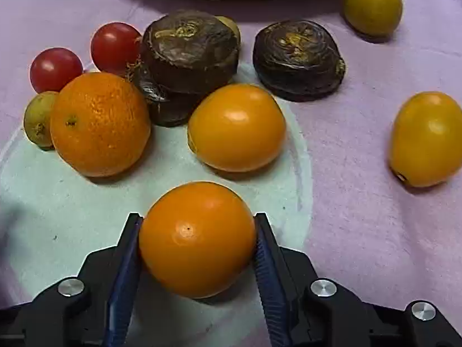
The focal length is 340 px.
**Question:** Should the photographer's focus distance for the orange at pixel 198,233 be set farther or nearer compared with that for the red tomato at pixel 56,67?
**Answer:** nearer

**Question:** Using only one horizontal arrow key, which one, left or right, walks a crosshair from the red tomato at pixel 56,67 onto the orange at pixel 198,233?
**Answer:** right

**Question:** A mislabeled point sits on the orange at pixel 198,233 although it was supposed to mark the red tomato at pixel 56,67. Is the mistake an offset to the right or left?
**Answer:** right

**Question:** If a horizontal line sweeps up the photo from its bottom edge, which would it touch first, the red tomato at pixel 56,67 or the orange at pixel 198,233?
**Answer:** the orange

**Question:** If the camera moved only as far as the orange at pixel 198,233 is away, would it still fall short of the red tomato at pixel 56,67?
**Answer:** yes

